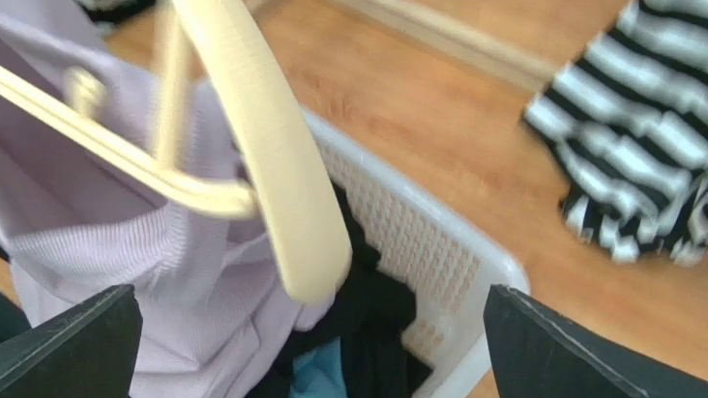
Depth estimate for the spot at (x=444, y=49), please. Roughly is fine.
Somewhere near 71 centimeters.

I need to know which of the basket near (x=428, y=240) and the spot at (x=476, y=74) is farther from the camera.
The spot at (x=476, y=74), it's more distant.

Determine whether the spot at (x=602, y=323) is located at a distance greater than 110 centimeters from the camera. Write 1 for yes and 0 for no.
0

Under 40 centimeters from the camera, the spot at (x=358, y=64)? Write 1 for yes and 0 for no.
0

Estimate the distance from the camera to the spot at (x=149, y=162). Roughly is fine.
Approximately 18 centimeters.

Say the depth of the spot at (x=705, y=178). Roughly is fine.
Its depth is about 53 centimeters.

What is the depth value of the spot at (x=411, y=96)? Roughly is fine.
About 68 centimeters.

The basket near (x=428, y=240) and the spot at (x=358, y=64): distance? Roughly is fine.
~28 centimeters

